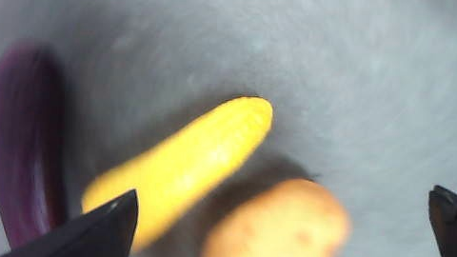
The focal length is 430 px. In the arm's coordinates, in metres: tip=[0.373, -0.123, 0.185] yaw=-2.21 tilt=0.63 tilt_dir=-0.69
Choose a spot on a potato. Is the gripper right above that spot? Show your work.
Potato: pixel (273, 247)
Going straight down, the gripper lands at: (279, 216)
Gap right in the picture ≈ -0.003 m
Gap up in the picture ≈ -0.017 m
Picture right, in the arm's axes = (cos(yaw), sin(yaw)) = (cos(-2.21), sin(-2.21)) = (-0.597, -0.803)
Picture up, in the arm's axes = (-sin(yaw), cos(yaw)) = (0.803, -0.597)
Move = gap right · picture right + gap up · picture up = -0.003 · (-0.597, -0.803) + (-0.017) · (0.803, -0.597) = (-0.012, 0.013) m
New position = tip + move = (0.373, -0.123) + (-0.012, 0.013) = (0.361, -0.110) m
Distance to move = √((-0.012)² + 0.013²) = 0.018 m
Lined up (within 0.02 m)? 0.018 < 0.02, so yes
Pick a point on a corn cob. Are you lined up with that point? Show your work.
Corn cob: pixel (188, 162)
Going straight down, the gripper lands at: (279, 216)
Gap right in the picture ≈ -0.056 m
Gap up in the picture ≈ 0.034 m
Picture right, in the arm's axes = (cos(yaw), sin(yaw)) = (cos(-2.21), sin(-2.21)) = (-0.597, -0.803)
Picture up, in the arm's axes = (-sin(yaw), cos(yaw)) = (0.803, -0.597)
Move = gap right · picture right + gap up · picture up = -0.056 · (-0.597, -0.803) + 0.034 · (0.803, -0.597) = (0.061, 0.025) m
New position = tip + move = (0.373, -0.123) + (0.061, 0.025) = (0.434, -0.098) m
Distance to move = √(0.061² + 0.025²) = 0.066 m
Lined up (within 0.02 m)? 0.066 ≥ 0.02, so no
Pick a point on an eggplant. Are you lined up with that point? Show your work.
Eggplant: pixel (26, 137)
Going straight down, the gripper lands at: (279, 216)
Gap right in the picture ≈ -0.154 m
Gap up in the picture ≈ 0.050 m
Picture right, in the arm's axes = (cos(yaw), sin(yaw)) = (cos(-2.21), sin(-2.21)) = (-0.597, -0.803)
Picture up, in the arm's axes = (-sin(yaw), cos(yaw)) = (0.803, -0.597)
Move = gap right · picture right + gap up · picture up = -0.154 · (-0.597, -0.803) + 0.050 · (0.803, -0.597) = (0.132, 0.094) m
New position = tip + move = (0.373, -0.123) + (0.132, 0.094) = (0.505, -0.029) m
Distance to move = √(0.132² + 0.094²) = 0.162 m
Lined up (within 0.02 m)? 0.162 ≥ 0.02, so no
